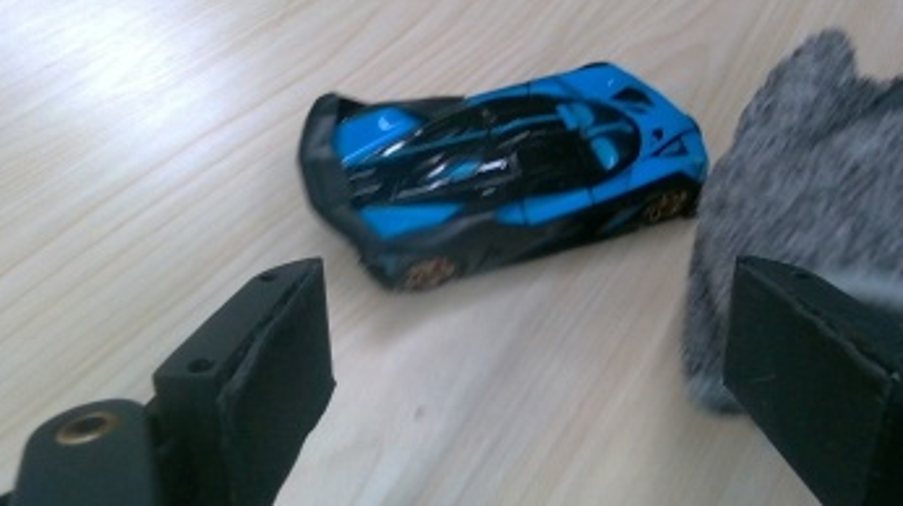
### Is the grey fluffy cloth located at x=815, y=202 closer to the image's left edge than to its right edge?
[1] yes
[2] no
[2] no

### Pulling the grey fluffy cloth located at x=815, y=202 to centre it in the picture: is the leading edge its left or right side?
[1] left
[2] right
[1] left

